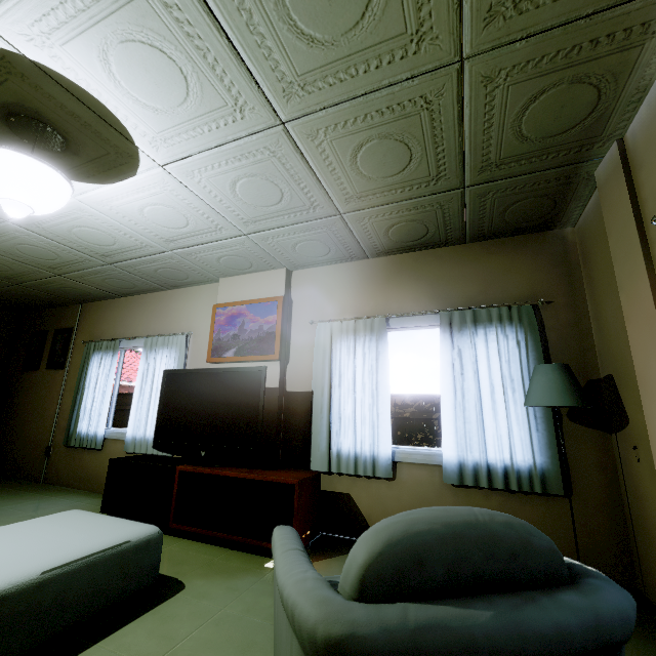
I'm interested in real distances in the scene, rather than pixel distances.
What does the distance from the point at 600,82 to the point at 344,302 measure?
2517 millimetres

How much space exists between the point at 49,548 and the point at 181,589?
825 mm

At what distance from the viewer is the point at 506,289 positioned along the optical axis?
10.0ft

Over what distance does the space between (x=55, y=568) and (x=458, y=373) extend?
9.76 feet

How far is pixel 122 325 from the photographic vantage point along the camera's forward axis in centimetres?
503

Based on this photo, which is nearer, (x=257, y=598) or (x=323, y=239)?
(x=257, y=598)

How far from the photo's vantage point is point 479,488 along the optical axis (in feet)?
9.07

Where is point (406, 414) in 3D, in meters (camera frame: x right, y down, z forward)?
(1.84, 2.03, 7.70)

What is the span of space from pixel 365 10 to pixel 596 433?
3130 millimetres

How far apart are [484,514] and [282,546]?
67 cm

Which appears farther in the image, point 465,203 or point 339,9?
point 465,203

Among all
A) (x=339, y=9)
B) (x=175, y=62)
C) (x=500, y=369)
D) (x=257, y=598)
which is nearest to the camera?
(x=339, y=9)

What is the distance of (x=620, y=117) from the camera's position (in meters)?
1.88

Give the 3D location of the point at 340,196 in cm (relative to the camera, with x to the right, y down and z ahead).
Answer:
(10, -105, 262)

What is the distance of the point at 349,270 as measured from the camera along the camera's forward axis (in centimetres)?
374

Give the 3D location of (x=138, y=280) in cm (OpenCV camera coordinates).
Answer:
(-258, -65, 447)

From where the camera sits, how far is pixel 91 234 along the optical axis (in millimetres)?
3299

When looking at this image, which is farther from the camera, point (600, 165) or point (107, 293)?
point (107, 293)

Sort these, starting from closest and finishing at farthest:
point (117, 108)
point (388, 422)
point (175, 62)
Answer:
point (175, 62) → point (117, 108) → point (388, 422)

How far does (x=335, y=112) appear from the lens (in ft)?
6.20

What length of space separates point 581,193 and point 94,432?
20.2 ft

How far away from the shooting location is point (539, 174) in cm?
234

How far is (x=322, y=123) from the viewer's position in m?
1.97
